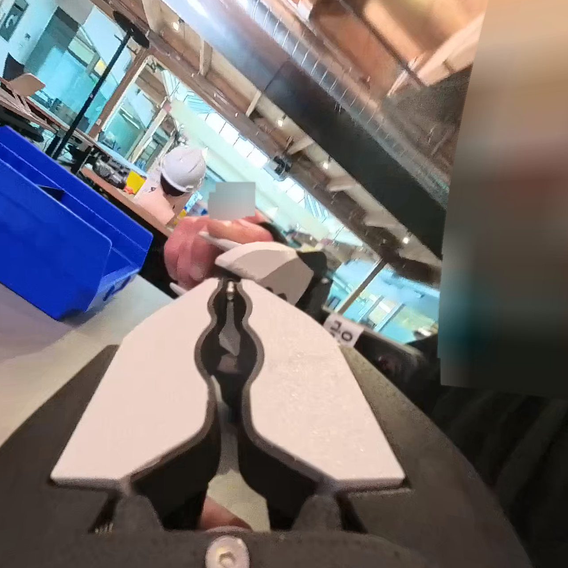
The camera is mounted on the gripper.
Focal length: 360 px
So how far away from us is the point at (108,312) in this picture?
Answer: 42.7 centimeters.
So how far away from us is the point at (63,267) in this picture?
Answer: 31.3 centimeters.
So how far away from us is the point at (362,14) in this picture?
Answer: 371.0 centimeters.
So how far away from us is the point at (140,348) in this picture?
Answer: 8.7 centimeters.
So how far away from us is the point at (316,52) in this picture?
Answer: 364.4 centimeters.
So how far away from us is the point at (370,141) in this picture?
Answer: 437.2 centimeters.
